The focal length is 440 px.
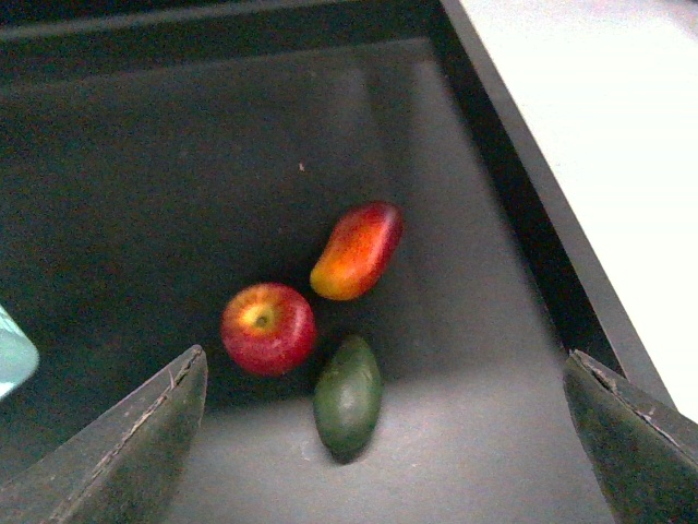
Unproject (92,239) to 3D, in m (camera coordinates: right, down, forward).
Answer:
(-0.288, -0.031, 0.482)

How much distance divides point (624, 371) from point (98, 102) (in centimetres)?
69.3

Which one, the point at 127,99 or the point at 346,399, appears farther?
the point at 127,99

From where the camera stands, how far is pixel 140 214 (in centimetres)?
49.9

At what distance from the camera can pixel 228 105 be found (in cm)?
59.1

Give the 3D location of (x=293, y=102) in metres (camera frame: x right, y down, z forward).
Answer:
(-0.076, -0.225, 0.592)

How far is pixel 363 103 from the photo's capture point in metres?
0.588

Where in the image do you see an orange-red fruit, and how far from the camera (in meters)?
[358, 250], 0.405 meters

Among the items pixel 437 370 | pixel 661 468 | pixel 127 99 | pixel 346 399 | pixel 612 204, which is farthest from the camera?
pixel 127 99

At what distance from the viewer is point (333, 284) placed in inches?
15.82

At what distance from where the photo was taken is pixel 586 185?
51.3 cm

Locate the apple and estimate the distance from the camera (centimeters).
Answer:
(269, 328), 35.5 centimeters

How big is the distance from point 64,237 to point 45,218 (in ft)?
0.135

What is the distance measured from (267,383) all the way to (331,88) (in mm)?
414

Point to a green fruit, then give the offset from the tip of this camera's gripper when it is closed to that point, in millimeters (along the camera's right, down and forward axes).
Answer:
(349,396), offset (-8, 80, 242)

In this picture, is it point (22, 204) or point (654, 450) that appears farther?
point (22, 204)

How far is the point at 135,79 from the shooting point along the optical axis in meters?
0.621

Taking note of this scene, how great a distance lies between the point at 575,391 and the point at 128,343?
420 millimetres

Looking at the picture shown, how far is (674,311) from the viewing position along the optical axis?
425 mm

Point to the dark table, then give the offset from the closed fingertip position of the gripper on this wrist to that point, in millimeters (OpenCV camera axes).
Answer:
(152, 163), offset (-254, -152, 439)

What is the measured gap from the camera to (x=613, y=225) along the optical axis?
1.579ft
